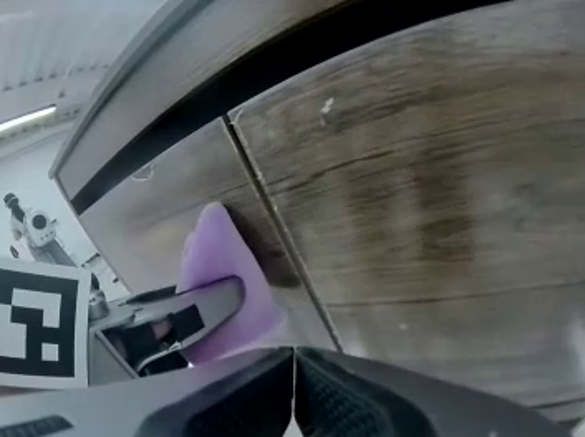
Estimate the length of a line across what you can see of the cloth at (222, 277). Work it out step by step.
True size ≈ 7.4 cm
Endpoints: (179, 292), (259, 266)
Size in pixels = √((259 - 179)² + (292 - 266)²) = 84 px
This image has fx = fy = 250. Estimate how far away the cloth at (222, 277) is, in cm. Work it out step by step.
Depth = focal length · true size / size in pixels = 250 · 7.4 / 84 = 22.0 cm
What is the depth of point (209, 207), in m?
0.218
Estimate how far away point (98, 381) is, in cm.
10.3
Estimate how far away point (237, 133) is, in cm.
18.6
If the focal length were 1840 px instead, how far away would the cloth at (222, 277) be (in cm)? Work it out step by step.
Depth = focal length · true size / size in pixels = 1840 · 7.4 / 84 = 162.1 cm
